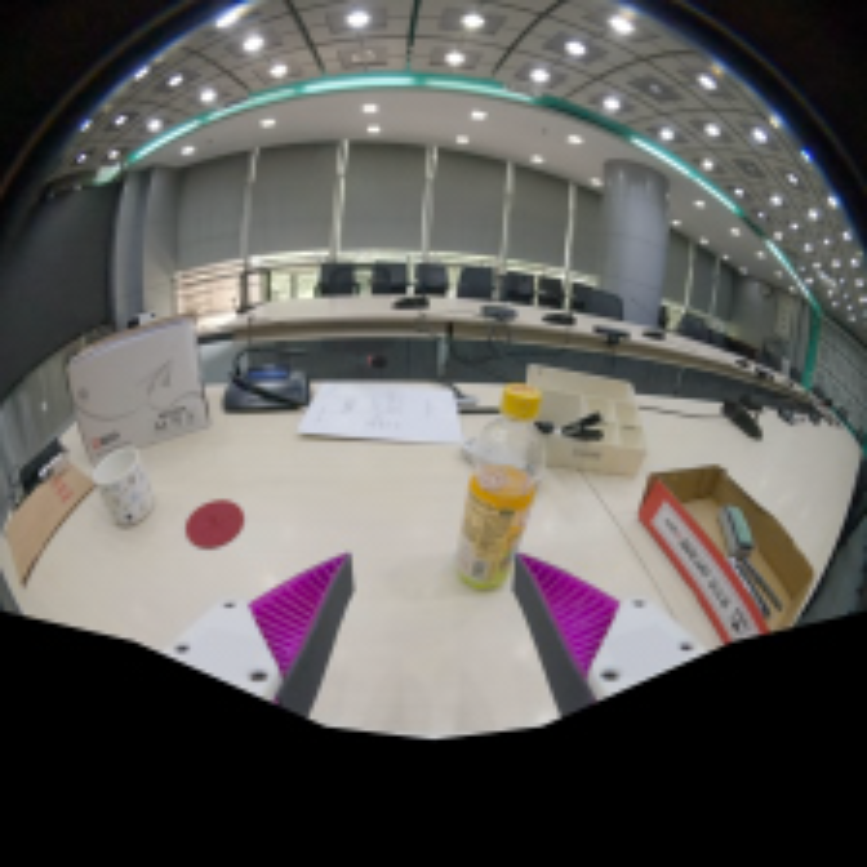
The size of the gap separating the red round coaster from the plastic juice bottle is 0.26 meters.
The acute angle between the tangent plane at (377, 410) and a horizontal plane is 3°.
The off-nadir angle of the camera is 61°.
